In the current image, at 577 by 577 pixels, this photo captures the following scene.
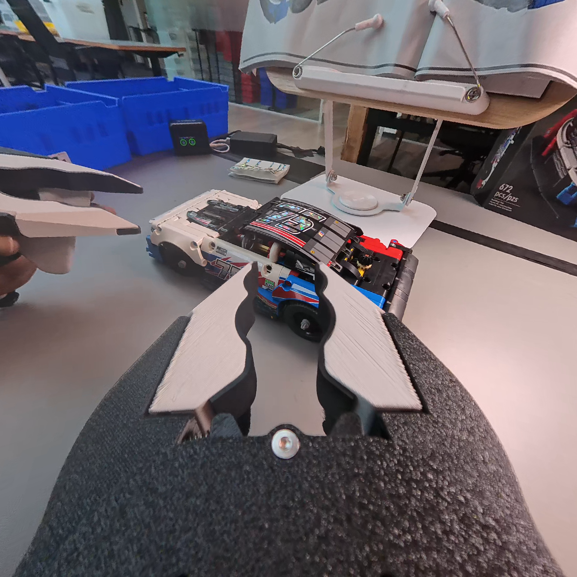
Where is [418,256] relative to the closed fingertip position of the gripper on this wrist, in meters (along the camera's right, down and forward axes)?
(0.171, -0.027, 0.165)

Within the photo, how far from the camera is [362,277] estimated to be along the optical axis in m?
0.21

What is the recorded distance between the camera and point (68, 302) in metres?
0.24

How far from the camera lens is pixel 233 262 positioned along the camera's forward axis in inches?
8.95

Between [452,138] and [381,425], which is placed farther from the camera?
[452,138]

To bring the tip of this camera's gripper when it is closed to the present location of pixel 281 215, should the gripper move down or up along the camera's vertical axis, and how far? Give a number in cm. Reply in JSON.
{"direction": "up", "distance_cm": 5.4}

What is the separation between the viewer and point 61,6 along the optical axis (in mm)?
2744

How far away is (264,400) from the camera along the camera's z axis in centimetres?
18.3

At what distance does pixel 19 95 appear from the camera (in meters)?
0.46

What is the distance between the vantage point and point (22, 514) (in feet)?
0.44

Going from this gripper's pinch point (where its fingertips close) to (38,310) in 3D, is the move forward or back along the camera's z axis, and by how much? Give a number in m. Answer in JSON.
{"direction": "forward", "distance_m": 0.077}

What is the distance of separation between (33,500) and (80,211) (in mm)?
177

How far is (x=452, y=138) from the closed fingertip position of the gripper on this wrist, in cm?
194.4

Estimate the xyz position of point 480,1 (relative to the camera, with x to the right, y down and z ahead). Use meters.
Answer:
(0.161, -0.240, 0.202)

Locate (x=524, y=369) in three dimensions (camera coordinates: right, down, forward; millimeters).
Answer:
(206, 71, 211)

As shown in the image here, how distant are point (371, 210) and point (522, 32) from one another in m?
0.21

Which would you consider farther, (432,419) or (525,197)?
(525,197)

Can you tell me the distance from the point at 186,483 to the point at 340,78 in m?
0.35

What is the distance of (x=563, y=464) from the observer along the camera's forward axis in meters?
0.16

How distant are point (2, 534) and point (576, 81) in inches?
19.22

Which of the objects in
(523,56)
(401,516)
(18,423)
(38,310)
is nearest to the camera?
(401,516)

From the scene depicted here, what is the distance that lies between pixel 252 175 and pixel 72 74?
332.3cm

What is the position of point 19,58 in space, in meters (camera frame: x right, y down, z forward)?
(-3.810, -3.261, 3.427)

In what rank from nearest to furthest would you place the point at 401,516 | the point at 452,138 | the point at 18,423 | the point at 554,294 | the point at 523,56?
1. the point at 401,516
2. the point at 18,423
3. the point at 523,56
4. the point at 554,294
5. the point at 452,138

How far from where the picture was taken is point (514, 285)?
28.8 centimetres

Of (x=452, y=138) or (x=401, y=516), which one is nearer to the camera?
(x=401, y=516)

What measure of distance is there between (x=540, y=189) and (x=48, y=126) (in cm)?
74.8
